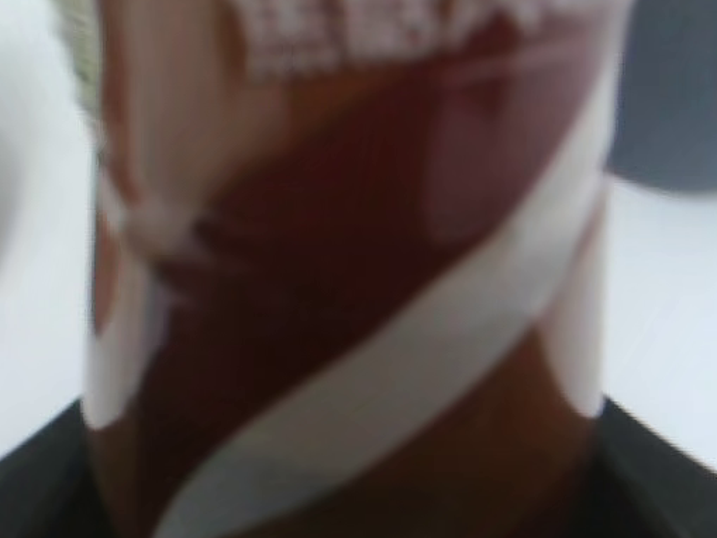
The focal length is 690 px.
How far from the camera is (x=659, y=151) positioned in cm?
19.8

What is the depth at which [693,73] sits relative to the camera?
178mm

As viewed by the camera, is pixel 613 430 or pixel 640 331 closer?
pixel 613 430

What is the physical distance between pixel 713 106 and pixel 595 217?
1.62 inches

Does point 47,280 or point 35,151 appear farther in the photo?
point 35,151

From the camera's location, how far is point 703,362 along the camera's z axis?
0.173 m

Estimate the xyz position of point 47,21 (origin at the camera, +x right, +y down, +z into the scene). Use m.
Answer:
(-0.113, -0.090, 0.249)

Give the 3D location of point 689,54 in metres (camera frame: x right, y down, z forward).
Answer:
(0.083, -0.054, 0.175)

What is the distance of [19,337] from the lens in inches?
6.55

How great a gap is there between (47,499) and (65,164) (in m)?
0.151

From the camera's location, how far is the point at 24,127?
0.212 metres

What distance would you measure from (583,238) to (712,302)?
36 mm

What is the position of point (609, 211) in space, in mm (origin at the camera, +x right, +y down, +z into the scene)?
(72, -17, 202)

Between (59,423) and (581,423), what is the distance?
0.068 meters

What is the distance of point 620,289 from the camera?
0.186 metres

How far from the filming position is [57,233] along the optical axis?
187 mm

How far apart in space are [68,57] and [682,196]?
205 millimetres

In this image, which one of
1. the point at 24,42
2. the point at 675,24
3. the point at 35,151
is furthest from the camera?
the point at 24,42

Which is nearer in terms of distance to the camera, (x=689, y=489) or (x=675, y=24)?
(x=689, y=489)

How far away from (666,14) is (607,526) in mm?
137

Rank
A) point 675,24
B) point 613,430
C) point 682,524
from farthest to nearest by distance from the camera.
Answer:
1. point 675,24
2. point 613,430
3. point 682,524

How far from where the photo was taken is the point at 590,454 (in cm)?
8.6

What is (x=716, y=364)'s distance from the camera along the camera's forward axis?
17.3 centimetres
